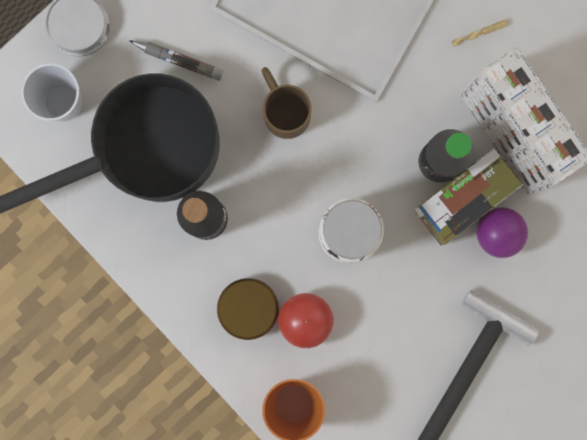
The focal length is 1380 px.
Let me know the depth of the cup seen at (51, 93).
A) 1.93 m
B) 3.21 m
A
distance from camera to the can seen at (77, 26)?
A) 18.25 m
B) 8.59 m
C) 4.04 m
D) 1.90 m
D
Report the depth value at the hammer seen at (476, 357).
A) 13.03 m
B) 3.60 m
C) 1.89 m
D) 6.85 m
C
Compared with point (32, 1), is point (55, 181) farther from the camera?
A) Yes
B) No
B
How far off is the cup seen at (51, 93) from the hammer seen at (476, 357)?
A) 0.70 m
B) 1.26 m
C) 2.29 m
A
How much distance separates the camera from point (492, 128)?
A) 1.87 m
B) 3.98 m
A
